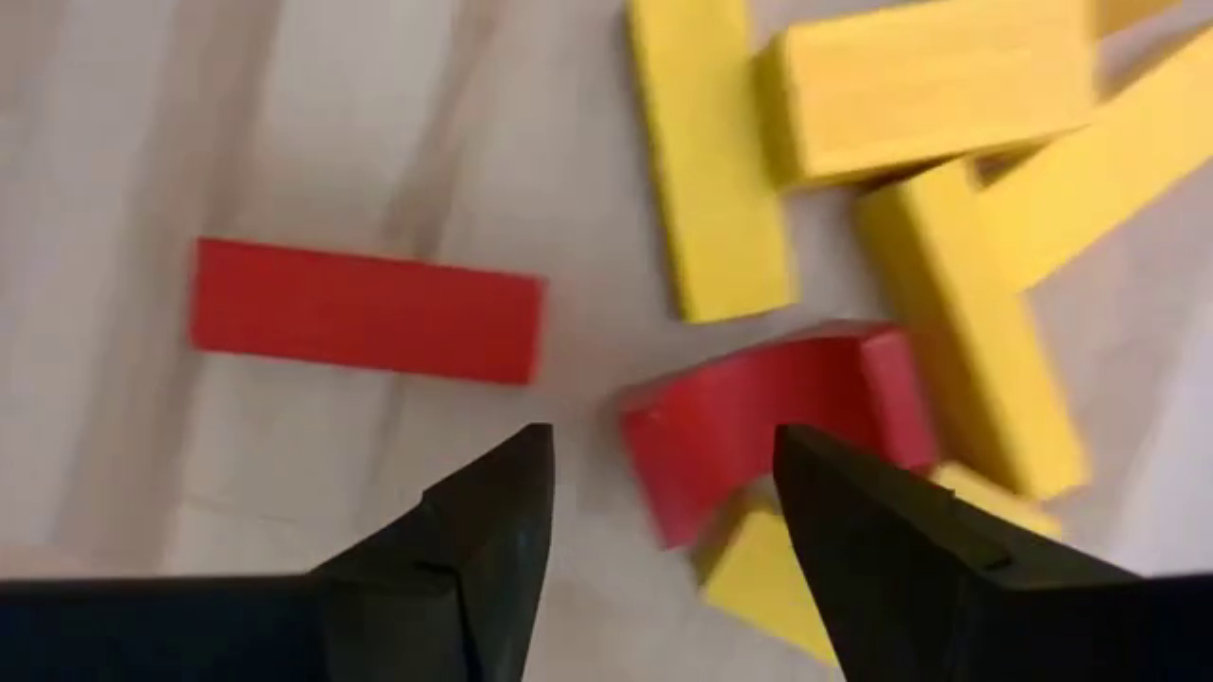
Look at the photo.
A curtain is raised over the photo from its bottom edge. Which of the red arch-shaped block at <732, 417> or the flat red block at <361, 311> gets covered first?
The red arch-shaped block
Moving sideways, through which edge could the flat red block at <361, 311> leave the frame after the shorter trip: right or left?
Left
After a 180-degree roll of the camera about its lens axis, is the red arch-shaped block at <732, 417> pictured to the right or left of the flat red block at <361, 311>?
Left
